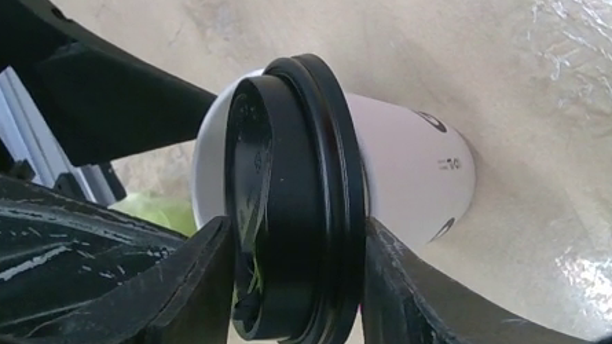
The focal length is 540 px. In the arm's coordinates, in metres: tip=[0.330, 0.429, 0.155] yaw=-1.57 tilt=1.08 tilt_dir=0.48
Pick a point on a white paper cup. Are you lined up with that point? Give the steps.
White paper cup: at (417, 157)
Where the gripper would land if it went straight down: (293, 227)
Offset right in the image ≈ -0.003 m
Offset up in the image ≈ 0.021 m
Image right, in the arm's axes = (cos(yaw), sin(yaw)) = (cos(-1.57), sin(-1.57)) = (0.001, -1.000)
Image up, in the arm's axes = (-sin(yaw), cos(yaw)) = (1.000, 0.001)
Move = offset right × image right + offset up × image up = -0.003 × (0.001, -1.000) + 0.021 × (1.000, 0.001) = (0.021, 0.003) m
New position = tip + move = (0.330, 0.429) + (0.021, 0.003) = (0.351, 0.432) m
Distance to move = √(0.021² + 0.003²) = 0.021 m
Lined up (within 0.02 m)? 0.021 ≥ 0.02, so no
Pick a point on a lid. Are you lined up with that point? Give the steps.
Lid: at (294, 171)
Where the gripper would land if it went straight down: (293, 227)
Offset right in the image ≈ 0.002 m
Offset up in the image ≈ 0.016 m
Image right, in the arm's axes = (cos(yaw), sin(yaw)) = (cos(-1.57), sin(-1.57)) = (0.001, -1.000)
Image up, in the arm's axes = (-sin(yaw), cos(yaw)) = (1.000, 0.001)
Move = offset right × image right + offset up × image up = 0.002 × (0.001, -1.000) + 0.016 × (1.000, 0.001) = (0.016, -0.002) m
New position = tip + move = (0.330, 0.429) + (0.016, -0.002) = (0.346, 0.427) m
Distance to move = √(0.016² + (-0.002)²) = 0.016 m
Lined up (within 0.02 m)? 0.016 < 0.02, so yes
